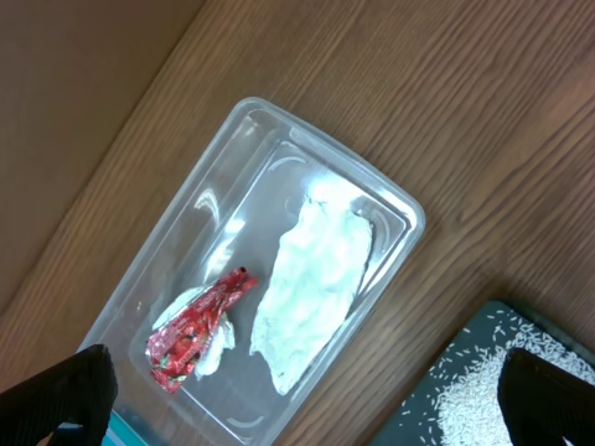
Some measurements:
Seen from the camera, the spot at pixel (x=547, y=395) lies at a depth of 76 mm.
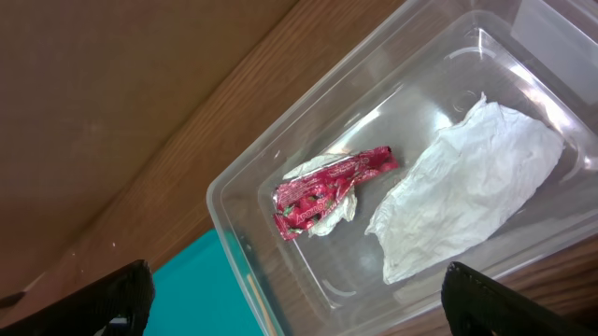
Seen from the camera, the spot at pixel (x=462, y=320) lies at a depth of 85 mm.
